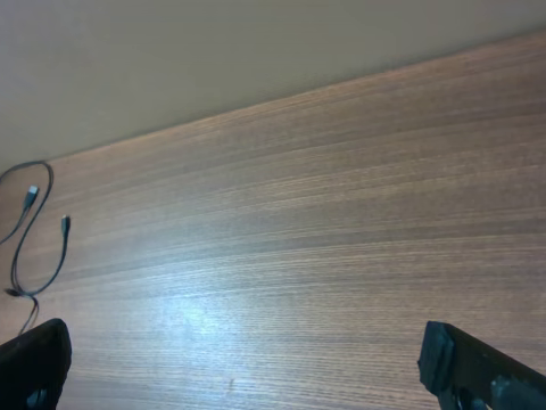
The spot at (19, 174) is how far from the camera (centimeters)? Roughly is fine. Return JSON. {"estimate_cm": 73}
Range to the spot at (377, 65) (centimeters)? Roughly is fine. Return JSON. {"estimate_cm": 48}
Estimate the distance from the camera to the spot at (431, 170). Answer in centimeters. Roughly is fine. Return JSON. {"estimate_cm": 41}
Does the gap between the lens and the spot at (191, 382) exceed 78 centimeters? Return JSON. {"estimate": false}
